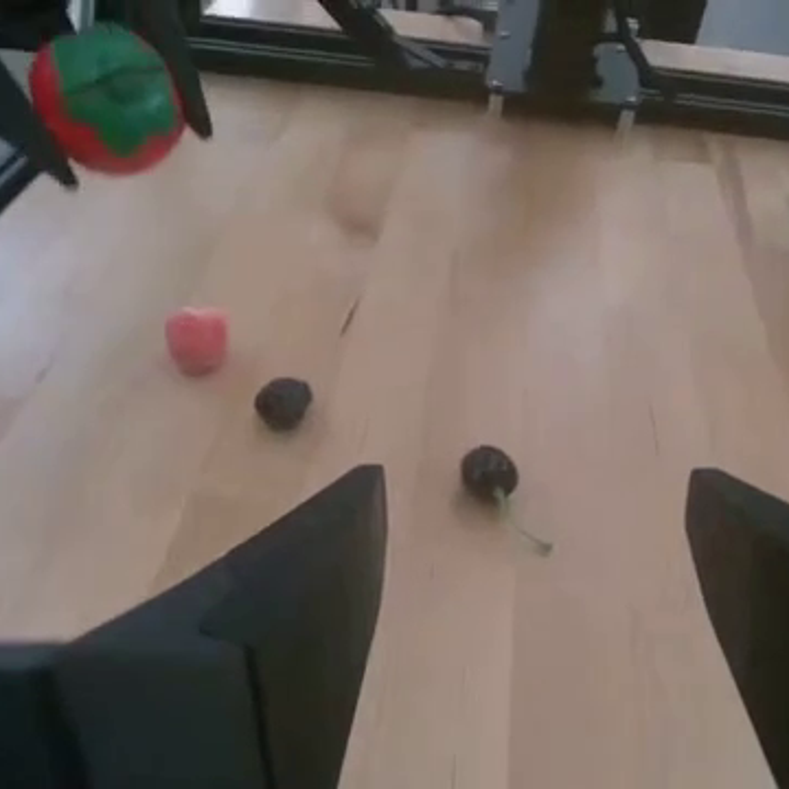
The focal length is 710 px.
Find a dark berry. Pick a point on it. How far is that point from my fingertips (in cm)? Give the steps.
Where the fingertips would meet: at (545, 509), depth: about 10.9 cm
Dark berry: at (283, 397), depth: about 32.7 cm
Ahead = object depth - fingertip depth = 32.7 - 10.9 = 21.8 cm
Right of the fingertips: about -10.0 cm
Down from the fingertips: about -1.4 cm
Straight-line distance = sqrt(ahead^2 + right^2 + down^2) = sqrt(21.8^2 + (-10.0)^2 + (-1.4)^2) = 24.0 cm
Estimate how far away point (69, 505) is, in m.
0.299
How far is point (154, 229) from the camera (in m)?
0.438
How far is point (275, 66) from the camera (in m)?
0.587
